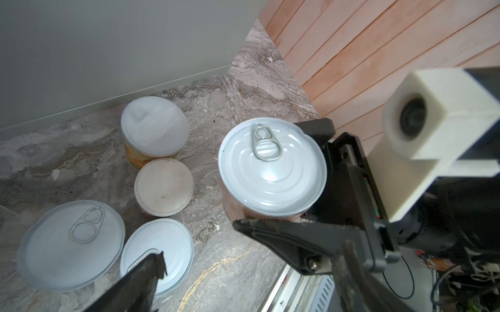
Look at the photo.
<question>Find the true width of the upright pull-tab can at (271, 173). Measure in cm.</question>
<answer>7.5 cm</answer>
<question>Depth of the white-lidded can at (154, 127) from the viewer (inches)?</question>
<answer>8.4 in</answer>
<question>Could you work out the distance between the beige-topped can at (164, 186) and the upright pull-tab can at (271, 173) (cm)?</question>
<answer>14.5 cm</answer>
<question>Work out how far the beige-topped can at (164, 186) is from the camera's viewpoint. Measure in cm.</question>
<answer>20.9 cm</answer>
